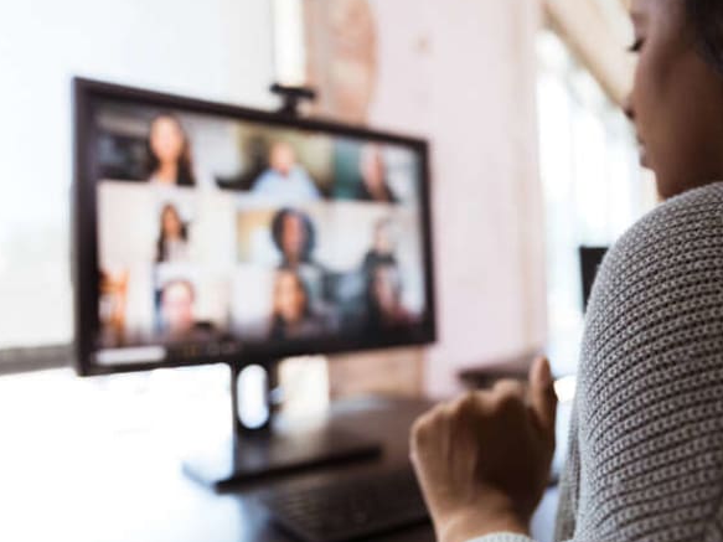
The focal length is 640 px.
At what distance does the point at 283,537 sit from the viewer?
1.95 feet

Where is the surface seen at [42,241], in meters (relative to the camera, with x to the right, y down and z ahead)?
(-0.56, -0.05, 1.11)

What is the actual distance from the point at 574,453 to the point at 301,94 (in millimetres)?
733

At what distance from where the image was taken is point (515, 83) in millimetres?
2345

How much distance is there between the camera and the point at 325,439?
93 centimetres

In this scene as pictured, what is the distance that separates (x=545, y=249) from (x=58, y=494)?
210 cm

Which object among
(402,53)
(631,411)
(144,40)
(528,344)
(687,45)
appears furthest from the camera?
(528,344)

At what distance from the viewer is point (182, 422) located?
111cm

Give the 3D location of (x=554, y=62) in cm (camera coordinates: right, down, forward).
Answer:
(89, -96, 295)

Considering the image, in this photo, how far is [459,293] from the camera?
192cm

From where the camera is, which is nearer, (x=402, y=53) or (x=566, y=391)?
(x=566, y=391)

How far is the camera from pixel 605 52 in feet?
11.0

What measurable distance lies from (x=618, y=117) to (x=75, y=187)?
375 centimetres

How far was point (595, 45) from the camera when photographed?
3.33 metres

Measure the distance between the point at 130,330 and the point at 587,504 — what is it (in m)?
0.59

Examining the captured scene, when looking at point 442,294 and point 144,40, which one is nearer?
point 144,40

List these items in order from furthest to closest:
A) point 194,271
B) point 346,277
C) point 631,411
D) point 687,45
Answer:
point 346,277
point 194,271
point 687,45
point 631,411

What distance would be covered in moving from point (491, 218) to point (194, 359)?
1476mm

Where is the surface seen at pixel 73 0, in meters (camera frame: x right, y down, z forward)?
(-0.54, -0.51, 1.19)

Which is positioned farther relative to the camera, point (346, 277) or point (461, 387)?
point (461, 387)

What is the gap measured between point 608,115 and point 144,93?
3525 millimetres

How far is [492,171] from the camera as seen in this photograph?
84.5 inches

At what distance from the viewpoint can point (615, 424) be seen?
0.35 m
